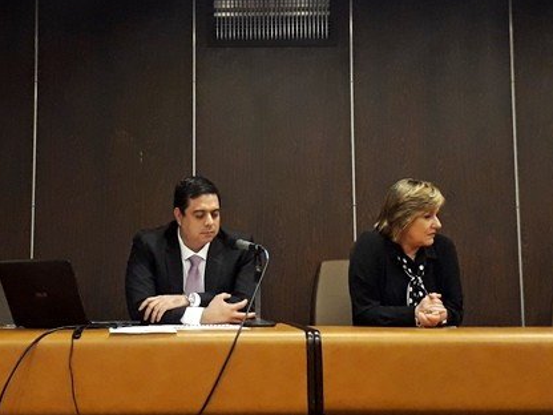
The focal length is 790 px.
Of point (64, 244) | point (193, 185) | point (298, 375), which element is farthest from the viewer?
point (64, 244)

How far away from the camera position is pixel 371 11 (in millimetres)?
4198

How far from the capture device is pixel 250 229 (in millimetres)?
4057

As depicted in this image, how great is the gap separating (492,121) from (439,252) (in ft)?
4.96

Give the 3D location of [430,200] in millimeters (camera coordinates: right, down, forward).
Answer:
(518, -25, 2780)

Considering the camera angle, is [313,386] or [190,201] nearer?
[313,386]

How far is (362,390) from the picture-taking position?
1.97 m

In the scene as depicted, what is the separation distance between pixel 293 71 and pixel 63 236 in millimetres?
1452

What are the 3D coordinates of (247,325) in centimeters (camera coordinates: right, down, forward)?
(-8, 34, 232)

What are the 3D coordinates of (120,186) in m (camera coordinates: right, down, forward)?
(-0.79, -0.11, 3.99)

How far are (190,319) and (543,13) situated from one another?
109 inches

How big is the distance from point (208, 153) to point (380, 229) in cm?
141

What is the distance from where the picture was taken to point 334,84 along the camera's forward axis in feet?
13.6

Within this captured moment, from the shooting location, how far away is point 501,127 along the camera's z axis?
423cm

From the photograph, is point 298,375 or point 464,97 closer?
point 298,375

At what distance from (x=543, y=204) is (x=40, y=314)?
2.88 m

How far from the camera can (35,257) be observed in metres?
3.88

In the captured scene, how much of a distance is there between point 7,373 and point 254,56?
8.58ft

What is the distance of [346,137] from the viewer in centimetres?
415

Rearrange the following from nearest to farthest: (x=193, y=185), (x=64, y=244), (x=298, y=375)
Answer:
(x=298, y=375) < (x=193, y=185) < (x=64, y=244)

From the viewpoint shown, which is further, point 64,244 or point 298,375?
point 64,244

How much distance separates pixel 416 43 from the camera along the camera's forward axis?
4.21 metres

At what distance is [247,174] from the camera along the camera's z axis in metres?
4.08
